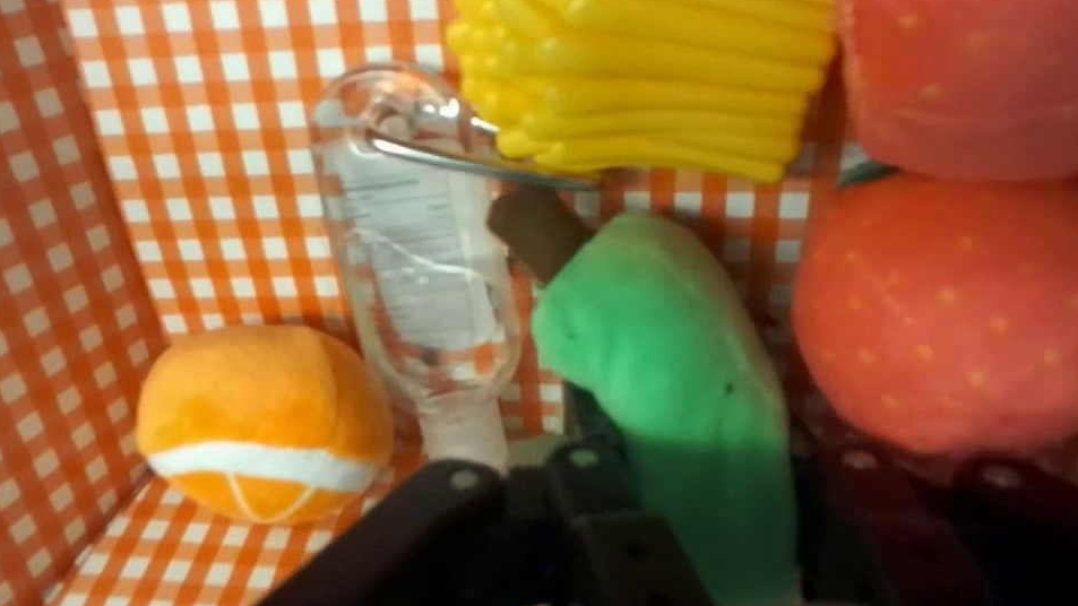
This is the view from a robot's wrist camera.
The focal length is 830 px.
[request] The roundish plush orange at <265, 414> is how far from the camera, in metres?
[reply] Roughly 0.18 m.
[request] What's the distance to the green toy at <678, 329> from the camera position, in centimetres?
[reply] I'd say 14 cm.
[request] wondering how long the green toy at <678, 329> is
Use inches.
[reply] I'd guess 3 in.
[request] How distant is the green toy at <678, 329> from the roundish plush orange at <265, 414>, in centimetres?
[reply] It's about 9 cm.
